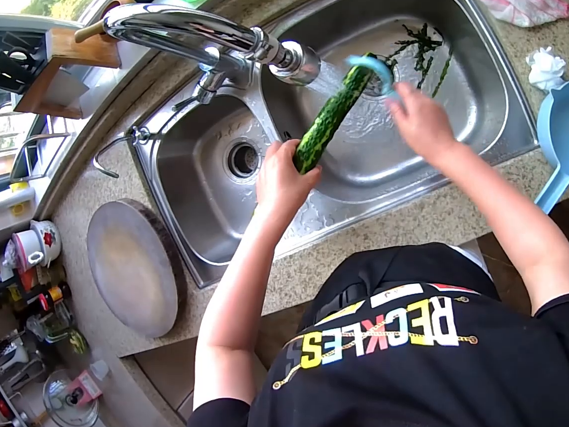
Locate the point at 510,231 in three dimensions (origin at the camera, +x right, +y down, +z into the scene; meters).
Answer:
(0.280, 0.017, 0.309)

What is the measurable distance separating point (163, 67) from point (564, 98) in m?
0.736

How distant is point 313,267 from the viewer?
570 mm

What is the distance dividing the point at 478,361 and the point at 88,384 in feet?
5.224

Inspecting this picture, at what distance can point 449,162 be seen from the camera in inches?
13.76

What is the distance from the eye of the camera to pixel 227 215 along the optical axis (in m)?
0.824

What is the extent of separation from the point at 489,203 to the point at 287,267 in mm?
385

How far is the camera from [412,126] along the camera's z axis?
0.369 m

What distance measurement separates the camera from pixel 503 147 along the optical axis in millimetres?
428

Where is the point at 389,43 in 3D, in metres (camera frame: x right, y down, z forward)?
(0.222, -0.402, 0.609)

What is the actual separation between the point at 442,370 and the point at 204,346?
291mm

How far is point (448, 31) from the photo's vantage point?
54.2cm

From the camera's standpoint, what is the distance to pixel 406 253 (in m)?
0.393

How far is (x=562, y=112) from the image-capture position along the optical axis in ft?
0.958

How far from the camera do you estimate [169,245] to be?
0.666 metres

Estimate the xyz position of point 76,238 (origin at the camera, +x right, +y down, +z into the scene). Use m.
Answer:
(-0.716, 0.064, 0.867)

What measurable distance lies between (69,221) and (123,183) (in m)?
0.366

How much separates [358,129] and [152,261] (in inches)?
22.31
